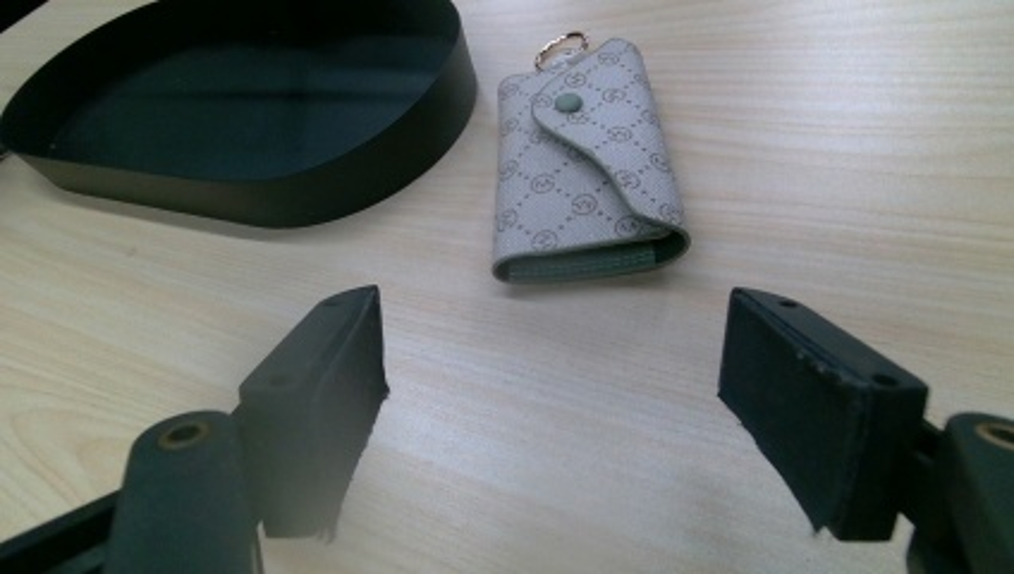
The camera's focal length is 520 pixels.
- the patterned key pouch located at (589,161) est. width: 6.2 centimeters
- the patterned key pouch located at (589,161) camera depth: 18.2 centimeters
